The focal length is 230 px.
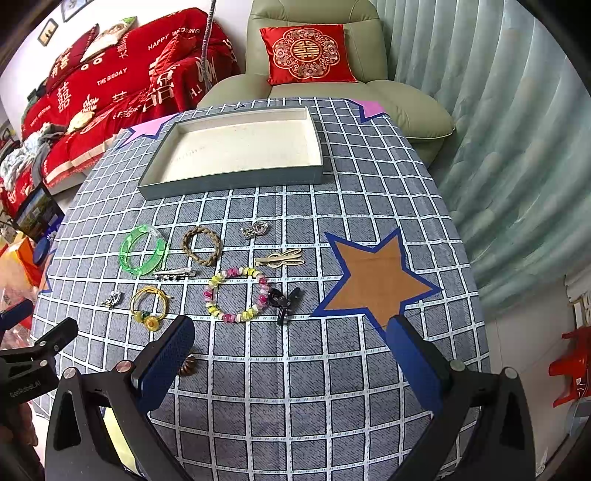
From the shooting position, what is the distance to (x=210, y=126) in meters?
0.406

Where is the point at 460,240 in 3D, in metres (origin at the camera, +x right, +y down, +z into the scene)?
(0.251, -0.018, 0.266)

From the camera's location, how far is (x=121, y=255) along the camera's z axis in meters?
0.264

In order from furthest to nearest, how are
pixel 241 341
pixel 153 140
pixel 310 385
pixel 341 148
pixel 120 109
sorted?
pixel 120 109 → pixel 153 140 → pixel 341 148 → pixel 241 341 → pixel 310 385

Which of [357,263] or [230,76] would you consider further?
[230,76]

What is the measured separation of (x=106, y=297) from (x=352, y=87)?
1.067m

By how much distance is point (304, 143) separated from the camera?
36.7cm

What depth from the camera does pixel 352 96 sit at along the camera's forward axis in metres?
0.701

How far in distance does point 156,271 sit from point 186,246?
0.052 meters

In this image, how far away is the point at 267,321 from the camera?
22.4cm

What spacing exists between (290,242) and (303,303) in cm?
7.5

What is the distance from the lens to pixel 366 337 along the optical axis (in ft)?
0.695

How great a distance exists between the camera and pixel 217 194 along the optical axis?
1.021ft

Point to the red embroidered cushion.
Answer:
[308,53]

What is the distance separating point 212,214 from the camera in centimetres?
29.4

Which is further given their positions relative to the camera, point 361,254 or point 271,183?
point 271,183

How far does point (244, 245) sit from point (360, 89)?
89.7cm

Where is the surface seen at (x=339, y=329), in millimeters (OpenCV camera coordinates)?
(50, 77, 218)
